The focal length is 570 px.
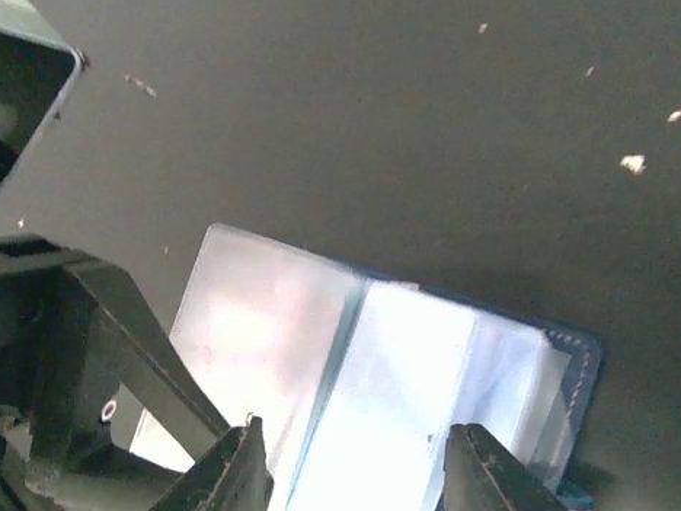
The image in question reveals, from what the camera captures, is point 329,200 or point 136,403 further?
point 136,403

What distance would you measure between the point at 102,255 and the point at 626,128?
26.3 cm

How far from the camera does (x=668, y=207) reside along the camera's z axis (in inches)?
6.44

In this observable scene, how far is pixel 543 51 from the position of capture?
199 millimetres

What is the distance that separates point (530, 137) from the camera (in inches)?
7.60

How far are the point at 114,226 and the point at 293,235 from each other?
5.08 inches

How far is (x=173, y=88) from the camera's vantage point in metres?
0.317

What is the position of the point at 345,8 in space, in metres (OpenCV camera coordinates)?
(0.002, -0.112, 0.258)

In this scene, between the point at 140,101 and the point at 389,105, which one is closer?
the point at 389,105

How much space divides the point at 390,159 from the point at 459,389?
101 mm

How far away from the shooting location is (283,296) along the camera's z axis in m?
0.219

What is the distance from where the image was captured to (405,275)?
206 millimetres

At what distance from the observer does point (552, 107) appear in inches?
7.54

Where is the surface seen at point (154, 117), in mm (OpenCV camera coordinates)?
(-105, -78, 320)

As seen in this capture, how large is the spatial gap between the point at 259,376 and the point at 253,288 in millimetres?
35

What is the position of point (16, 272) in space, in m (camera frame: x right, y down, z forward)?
(-0.077, 0.004, 0.135)

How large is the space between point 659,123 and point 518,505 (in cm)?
14.7

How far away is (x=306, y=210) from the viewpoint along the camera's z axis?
0.787 feet

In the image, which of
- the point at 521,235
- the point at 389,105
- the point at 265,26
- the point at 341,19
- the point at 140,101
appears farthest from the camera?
the point at 140,101

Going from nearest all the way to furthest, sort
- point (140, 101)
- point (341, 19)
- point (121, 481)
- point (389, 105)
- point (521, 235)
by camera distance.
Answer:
1. point (121, 481)
2. point (521, 235)
3. point (389, 105)
4. point (341, 19)
5. point (140, 101)

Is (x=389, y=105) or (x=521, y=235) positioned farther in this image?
(x=389, y=105)

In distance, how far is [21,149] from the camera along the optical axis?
12.7cm

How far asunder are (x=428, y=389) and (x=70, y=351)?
0.096 metres
